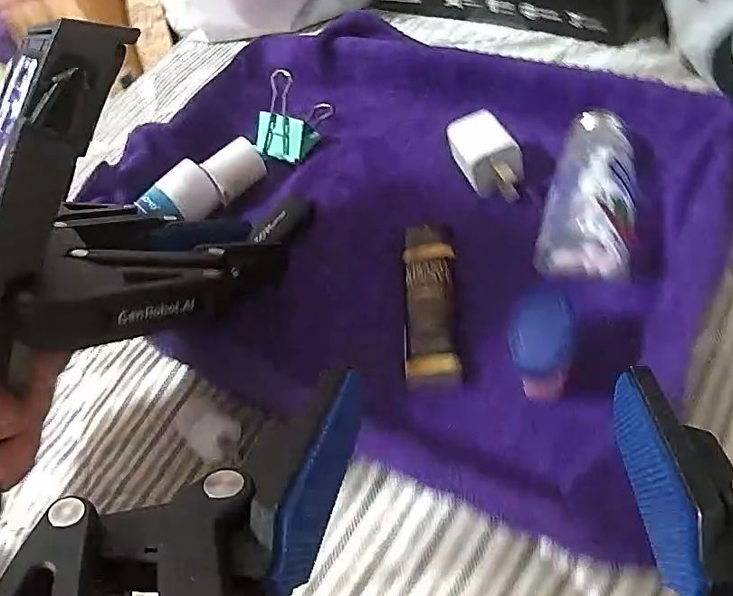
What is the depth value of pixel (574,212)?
Roughly 20.5 centimetres.

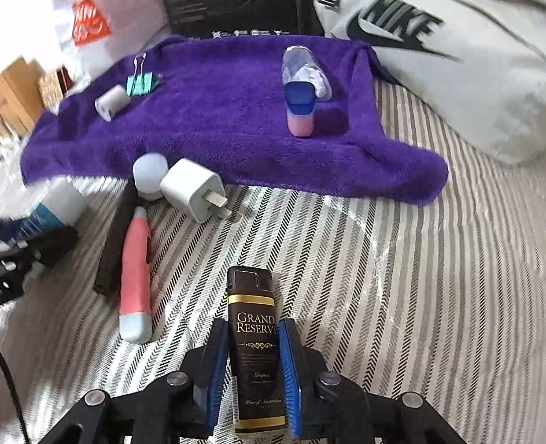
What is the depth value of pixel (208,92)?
Roughly 24.6 centimetres.

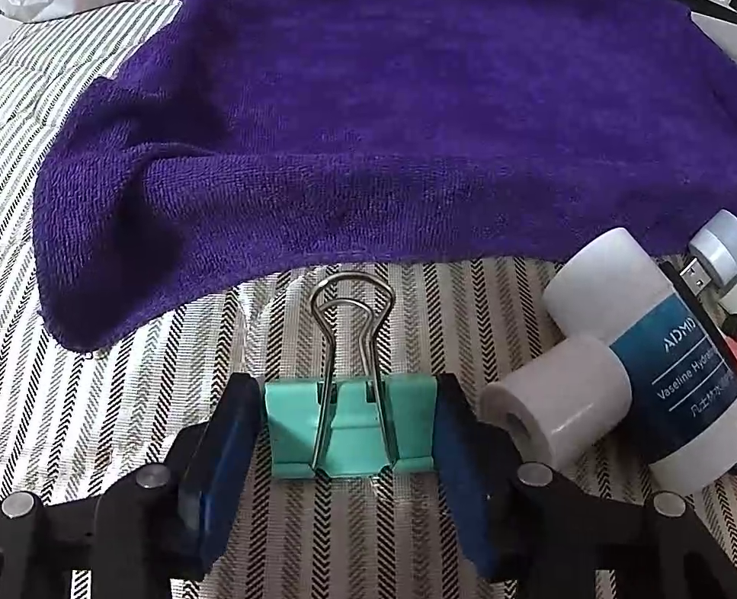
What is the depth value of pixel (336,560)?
Roughly 10.2 centimetres.

